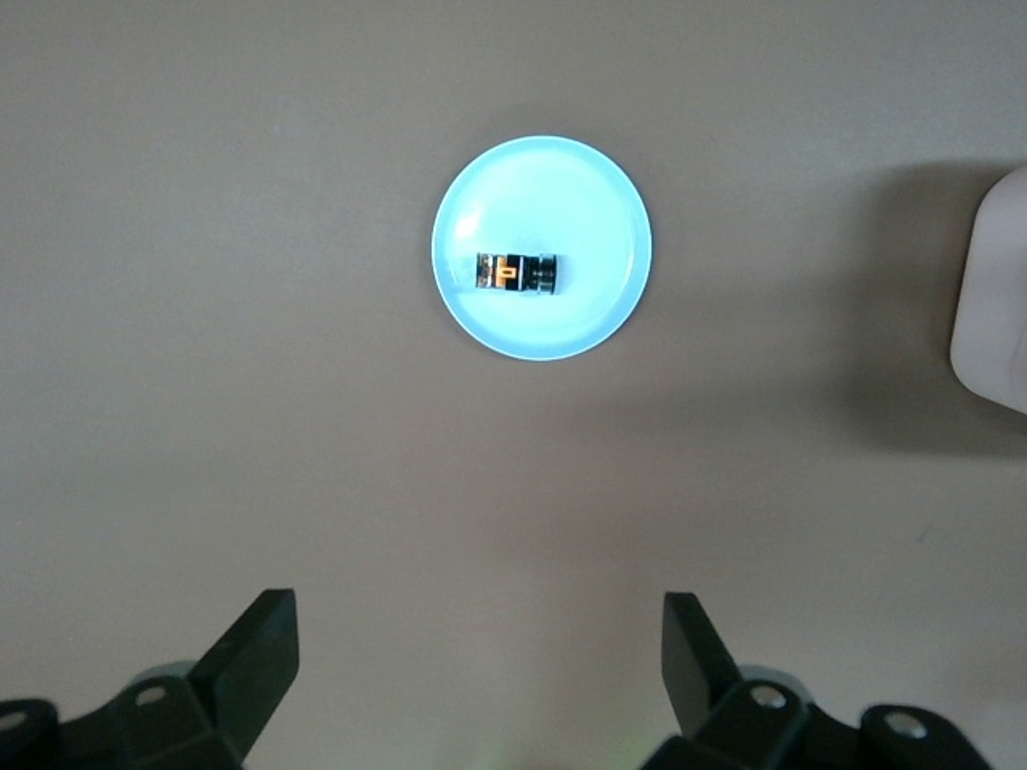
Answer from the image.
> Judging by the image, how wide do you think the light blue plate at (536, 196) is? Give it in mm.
It measures about 185 mm.
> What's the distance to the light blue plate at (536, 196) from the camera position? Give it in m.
0.528 m from the camera.
